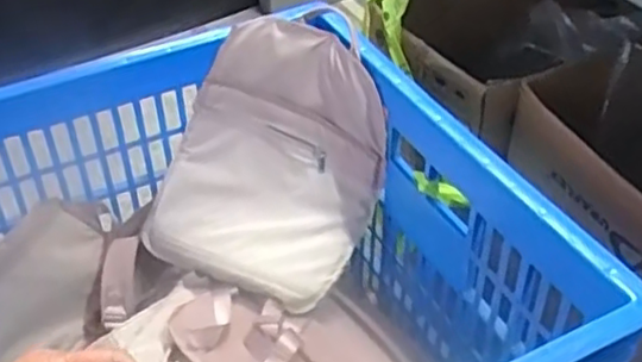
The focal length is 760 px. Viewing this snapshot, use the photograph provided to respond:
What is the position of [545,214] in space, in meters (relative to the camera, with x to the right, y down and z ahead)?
(0.216, 0.032, 0.750)

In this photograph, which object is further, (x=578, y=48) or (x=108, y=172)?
(x=578, y=48)

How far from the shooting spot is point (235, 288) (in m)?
1.01

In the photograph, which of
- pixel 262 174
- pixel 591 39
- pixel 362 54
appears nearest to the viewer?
pixel 362 54

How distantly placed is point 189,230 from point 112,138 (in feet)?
0.55

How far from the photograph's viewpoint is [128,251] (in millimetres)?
1118

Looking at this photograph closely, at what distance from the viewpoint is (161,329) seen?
0.98 meters

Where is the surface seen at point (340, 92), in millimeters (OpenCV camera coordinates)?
(26, -118, 1017)

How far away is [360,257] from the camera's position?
3.902ft

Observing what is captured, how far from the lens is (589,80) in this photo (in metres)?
1.00

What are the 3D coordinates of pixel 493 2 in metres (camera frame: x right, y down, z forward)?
(0.281, -0.289, 1.248)

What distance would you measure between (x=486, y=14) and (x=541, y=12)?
8.5 centimetres

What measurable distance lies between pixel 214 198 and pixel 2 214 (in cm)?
29.7

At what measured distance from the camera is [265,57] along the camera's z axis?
1026mm

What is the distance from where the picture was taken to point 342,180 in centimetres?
103.5

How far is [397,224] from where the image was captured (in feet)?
3.57

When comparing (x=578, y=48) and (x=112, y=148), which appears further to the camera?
(x=578, y=48)

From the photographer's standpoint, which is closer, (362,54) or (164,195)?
(362,54)

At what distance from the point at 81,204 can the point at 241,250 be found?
23.9cm

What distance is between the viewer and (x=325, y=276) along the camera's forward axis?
3.289ft

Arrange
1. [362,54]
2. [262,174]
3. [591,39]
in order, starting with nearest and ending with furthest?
[362,54]
[262,174]
[591,39]

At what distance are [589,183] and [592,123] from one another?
15.3 centimetres

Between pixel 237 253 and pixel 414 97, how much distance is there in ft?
1.05
